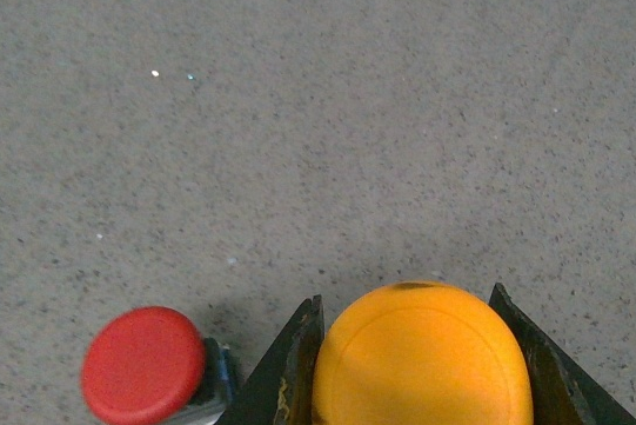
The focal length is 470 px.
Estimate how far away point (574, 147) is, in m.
0.29
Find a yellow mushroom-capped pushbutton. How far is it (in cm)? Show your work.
Location: (422, 394)
Endpoints: (314, 382), (529, 382)
Span in pixels = 529 − 314 = 215 px
Actual span ≈ 3.5 cm
Distance from the camera = focal length × actual span / span in pixels = 470 × 3.5 / 215 = 7.7 cm
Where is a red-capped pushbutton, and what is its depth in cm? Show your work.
Location: (142, 369)
Endpoints: (111, 321), (173, 413)
Span in pixels = √((173 − 111)² + (413 − 321)²) = 111 px
Actual span ≈ 3.6 cm
Distance from the camera = focal length × actual span / span in pixels = 470 × 3.6 / 111 = 15.2 cm
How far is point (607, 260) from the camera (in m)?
0.25
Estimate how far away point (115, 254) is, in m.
0.24
